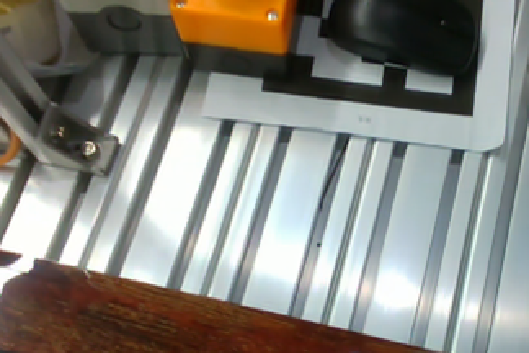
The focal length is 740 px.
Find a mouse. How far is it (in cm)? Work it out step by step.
Pixel: (410, 30)
Edge pixels: (328, 33), (477, 33)
Size in the image = 477 − 328 = 149 px
Actual size ≈ 10.6 cm
Distance from the camera = focal length × actual size ÷ size in the image = 740 × 10.6 ÷ 149 = 52.6 cm
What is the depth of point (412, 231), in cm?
49.1
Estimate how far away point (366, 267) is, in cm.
48.2
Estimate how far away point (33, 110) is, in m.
0.460
